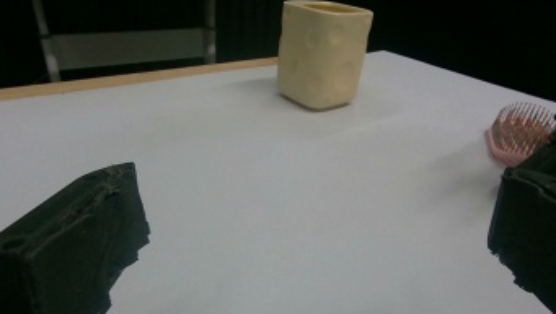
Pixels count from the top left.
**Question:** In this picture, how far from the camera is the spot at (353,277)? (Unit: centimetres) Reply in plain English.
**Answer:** That's 20.2 centimeters.

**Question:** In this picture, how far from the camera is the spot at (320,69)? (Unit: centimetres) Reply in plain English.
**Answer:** That's 38.8 centimeters.

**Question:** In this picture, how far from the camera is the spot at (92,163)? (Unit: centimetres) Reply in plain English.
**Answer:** That's 27.4 centimeters.

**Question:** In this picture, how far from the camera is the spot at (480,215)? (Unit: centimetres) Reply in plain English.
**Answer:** That's 26.9 centimeters.

